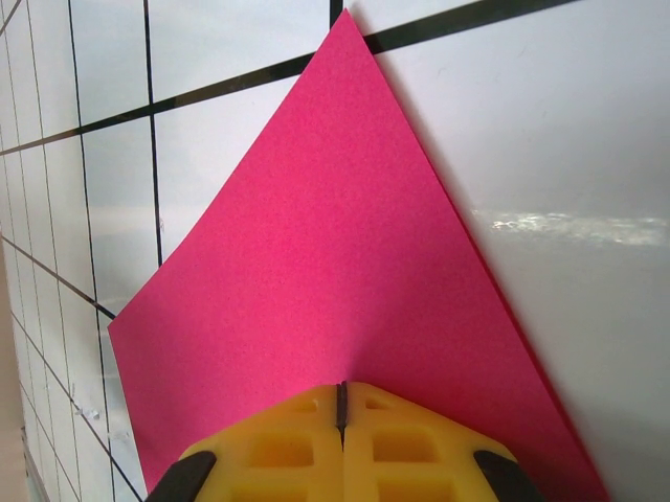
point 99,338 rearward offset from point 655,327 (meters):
0.193
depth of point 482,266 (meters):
0.068
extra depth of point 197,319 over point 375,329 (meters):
0.059
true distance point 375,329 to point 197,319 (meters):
0.082
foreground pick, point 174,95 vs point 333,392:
point 333,392
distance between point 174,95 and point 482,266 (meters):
0.122
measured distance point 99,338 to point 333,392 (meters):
0.216
